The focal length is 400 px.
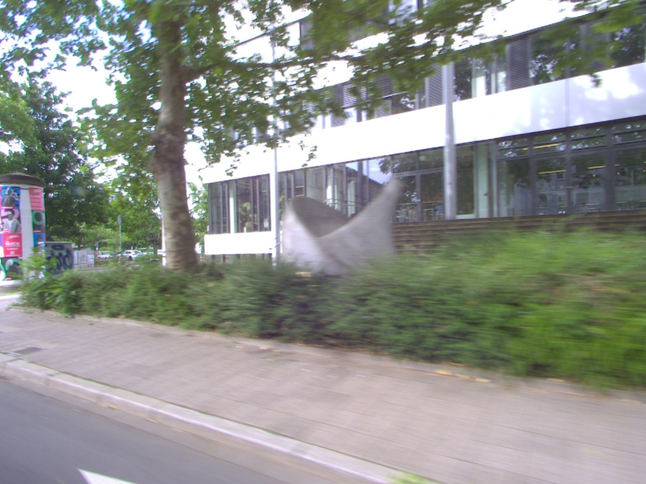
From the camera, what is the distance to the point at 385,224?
21.0 ft

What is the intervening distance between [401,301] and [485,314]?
34.0 inches

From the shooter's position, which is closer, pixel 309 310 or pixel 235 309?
pixel 309 310

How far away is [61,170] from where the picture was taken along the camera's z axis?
112 ft

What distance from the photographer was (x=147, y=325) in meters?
7.06

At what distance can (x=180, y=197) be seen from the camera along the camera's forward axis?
754cm

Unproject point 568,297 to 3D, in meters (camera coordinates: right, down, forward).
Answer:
(2.39, 0.52, 3.87)

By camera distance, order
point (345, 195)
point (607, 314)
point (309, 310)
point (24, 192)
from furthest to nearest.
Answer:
point (345, 195), point (24, 192), point (309, 310), point (607, 314)

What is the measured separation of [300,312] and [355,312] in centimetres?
82

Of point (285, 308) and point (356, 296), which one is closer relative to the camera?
point (356, 296)

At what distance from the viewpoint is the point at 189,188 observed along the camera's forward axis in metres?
7.74

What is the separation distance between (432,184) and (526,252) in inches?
866

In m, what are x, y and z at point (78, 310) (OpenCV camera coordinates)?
(-5.20, 1.41, 8.56)

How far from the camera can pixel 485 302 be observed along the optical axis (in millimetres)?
4074

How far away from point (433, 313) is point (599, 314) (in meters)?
1.51

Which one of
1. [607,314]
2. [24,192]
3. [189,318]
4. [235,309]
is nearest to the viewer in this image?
[607,314]

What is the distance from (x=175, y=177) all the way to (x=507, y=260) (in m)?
5.87

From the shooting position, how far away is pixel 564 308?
382cm

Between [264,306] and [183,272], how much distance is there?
2.53 metres

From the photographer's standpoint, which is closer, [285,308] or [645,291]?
[645,291]

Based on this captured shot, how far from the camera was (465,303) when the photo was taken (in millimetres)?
4187

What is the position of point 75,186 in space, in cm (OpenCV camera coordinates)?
(-2121, -459, 3461)

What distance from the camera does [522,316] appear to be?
402 centimetres
